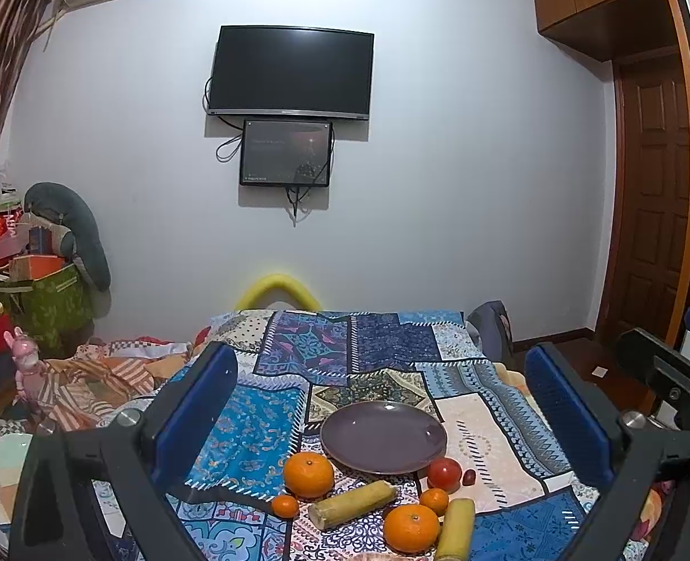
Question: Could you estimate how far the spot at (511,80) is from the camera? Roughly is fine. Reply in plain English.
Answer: The spot at (511,80) sits about 1.5 meters away.

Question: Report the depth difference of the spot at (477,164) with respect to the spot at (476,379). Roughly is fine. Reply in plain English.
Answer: 0.9 meters more distance.

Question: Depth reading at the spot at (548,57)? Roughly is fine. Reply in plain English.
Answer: Approximately 1.5 meters.

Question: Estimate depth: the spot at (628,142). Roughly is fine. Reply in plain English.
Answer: About 1.5 meters.

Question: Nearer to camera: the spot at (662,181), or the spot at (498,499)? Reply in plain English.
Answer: The spot at (498,499) is nearer the lens.

